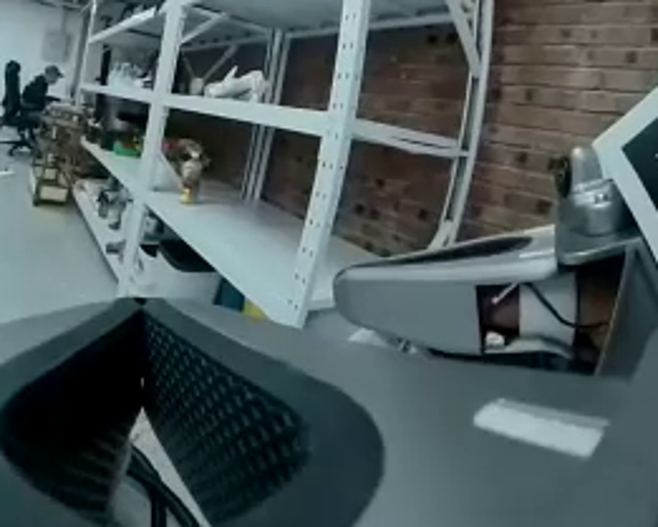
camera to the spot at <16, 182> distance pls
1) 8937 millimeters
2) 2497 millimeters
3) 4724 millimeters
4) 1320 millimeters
2)

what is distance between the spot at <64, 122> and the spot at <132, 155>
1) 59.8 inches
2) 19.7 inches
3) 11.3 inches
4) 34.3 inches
4)

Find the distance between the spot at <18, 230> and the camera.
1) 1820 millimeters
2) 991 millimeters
1)

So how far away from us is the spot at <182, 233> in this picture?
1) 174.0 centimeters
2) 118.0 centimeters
2)

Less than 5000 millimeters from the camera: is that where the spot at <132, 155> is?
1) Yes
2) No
1)

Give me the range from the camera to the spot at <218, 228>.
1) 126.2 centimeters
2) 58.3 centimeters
1)

